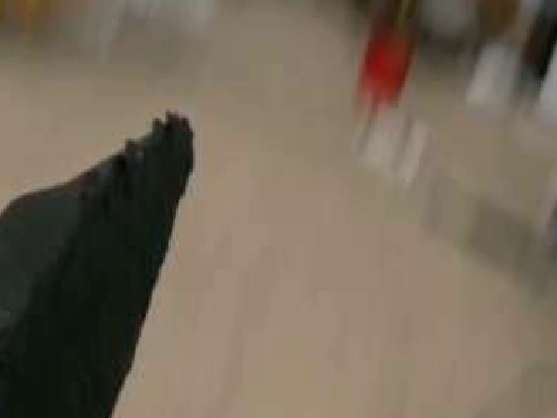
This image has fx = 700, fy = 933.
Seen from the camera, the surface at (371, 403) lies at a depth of 1.2 meters.
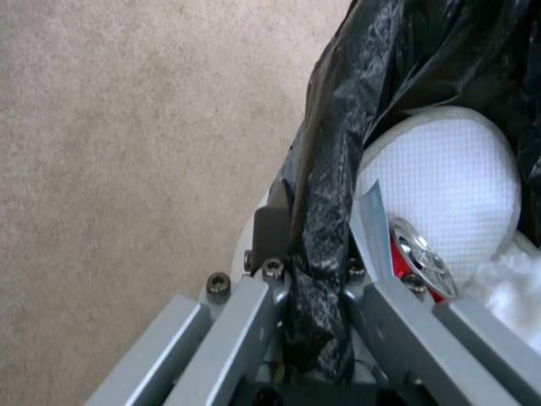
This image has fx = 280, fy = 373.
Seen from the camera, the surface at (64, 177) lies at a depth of 0.4 meters.
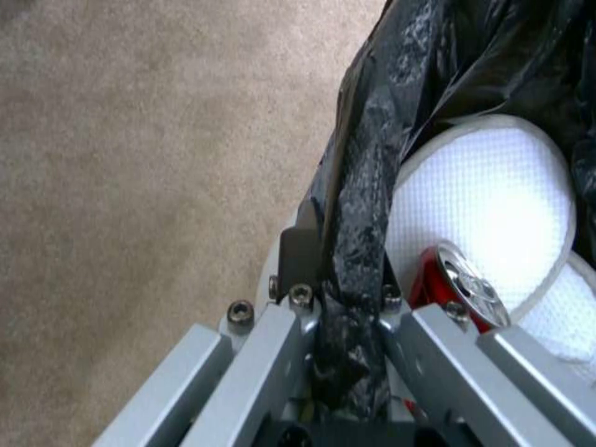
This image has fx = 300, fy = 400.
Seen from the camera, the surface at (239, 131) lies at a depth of 0.5 meters.
